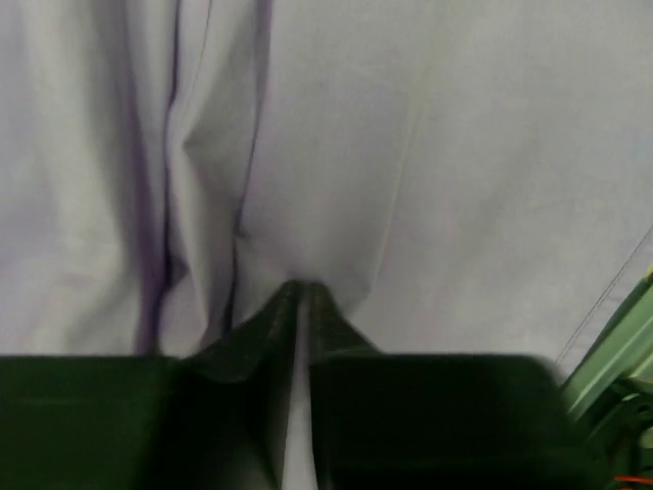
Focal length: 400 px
**Guess how far the spot at <538, 59> is from the lens. Tell me briefly.**
5.2 in, roughly.

**Is the spot at <130, 185> farther from the camera than the spot at <467, 215>, or is it the other way around? Tell me briefly.**
The spot at <467, 215> is further.

**Quick one: the spot at <624, 166> nearer the lens than the spot at <386, 39>?**
No.

**Estimate the camera's range to the spot at <517, 152>. Tell me briefly.**
The depth is 5.7 in.

**Estimate the real-world distance between the spot at <538, 59> and the spot at <386, 39>. Tell me briefly.**
The distance is about 2.2 in.

